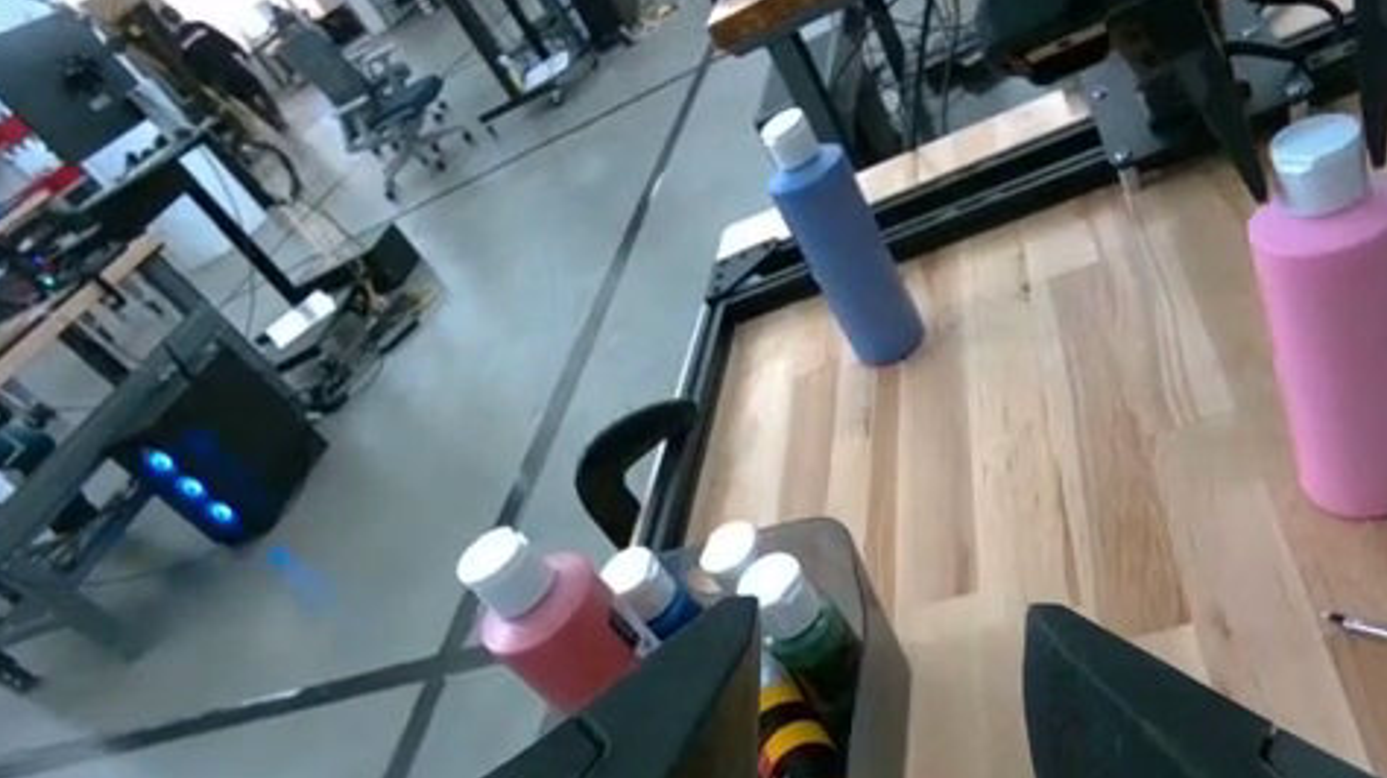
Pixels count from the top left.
Stretching a string straight from the camera to each, which of the small pink paint bottle at x=560, y=636 or the tall blue bottle at x=814, y=191 needs more string?
A) the tall blue bottle
B) the small pink paint bottle
A
If the small pink paint bottle at x=560, y=636 drifted to the left in the image and the tall blue bottle at x=814, y=191 didn't move, would the two get closer horizontally?
A) no
B) yes
A
If this shot were printed on clear film and looked at from the back, would the white cap at x=1315, y=150 appear on the left or right of the tall blue bottle at x=814, y=191?
A) right
B) left
B
A robot must accept the correct claim about distance to the camera. Which does it accept: the small pink paint bottle at x=560, y=636 is nearer or the tall blue bottle at x=814, y=191 is nearer?
A) the tall blue bottle is nearer
B) the small pink paint bottle is nearer
B
To place a cup beside the small pink paint bottle at x=560, y=636 on the side away from the white cap at x=1315, y=150, should it go right or left of the small pink paint bottle at x=560, y=636 in the image?
A) left
B) right
A
